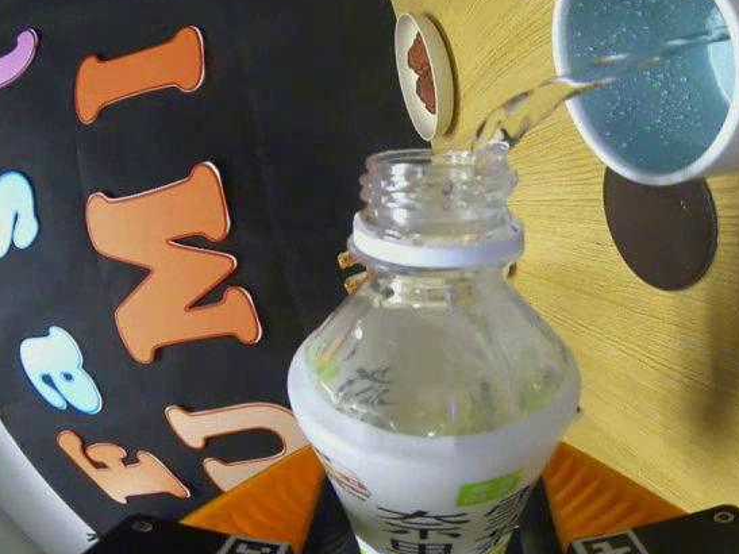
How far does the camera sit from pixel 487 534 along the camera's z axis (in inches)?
3.79

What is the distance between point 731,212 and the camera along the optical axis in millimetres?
161

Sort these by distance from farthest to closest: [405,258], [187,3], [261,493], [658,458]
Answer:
[187,3], [658,458], [261,493], [405,258]

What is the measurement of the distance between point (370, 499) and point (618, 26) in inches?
7.26

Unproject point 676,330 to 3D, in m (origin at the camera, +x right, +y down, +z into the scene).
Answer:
(0.191, 0.043, 0.230)

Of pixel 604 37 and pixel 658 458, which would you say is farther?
pixel 658 458

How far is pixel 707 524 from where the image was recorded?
59mm

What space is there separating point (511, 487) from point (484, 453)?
0.020 m

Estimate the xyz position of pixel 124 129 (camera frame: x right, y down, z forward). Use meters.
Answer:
(-0.478, -0.305, 0.707)

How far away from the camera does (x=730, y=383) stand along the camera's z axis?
7.36 inches

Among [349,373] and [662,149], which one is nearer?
[349,373]

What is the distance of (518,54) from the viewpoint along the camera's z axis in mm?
301

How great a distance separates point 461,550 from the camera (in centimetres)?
10.0

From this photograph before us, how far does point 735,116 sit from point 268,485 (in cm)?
16.2

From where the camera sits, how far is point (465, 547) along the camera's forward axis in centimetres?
9.9

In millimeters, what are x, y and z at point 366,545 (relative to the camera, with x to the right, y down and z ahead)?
(-5, 96, 114)

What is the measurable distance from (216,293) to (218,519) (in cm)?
70.6

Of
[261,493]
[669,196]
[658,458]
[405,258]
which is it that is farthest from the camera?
[658,458]

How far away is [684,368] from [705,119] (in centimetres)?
18.7

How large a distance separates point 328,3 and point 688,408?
2.855 ft

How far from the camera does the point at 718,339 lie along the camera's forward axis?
0.193m

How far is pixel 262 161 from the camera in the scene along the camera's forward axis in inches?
28.39

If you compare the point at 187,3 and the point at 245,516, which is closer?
the point at 245,516
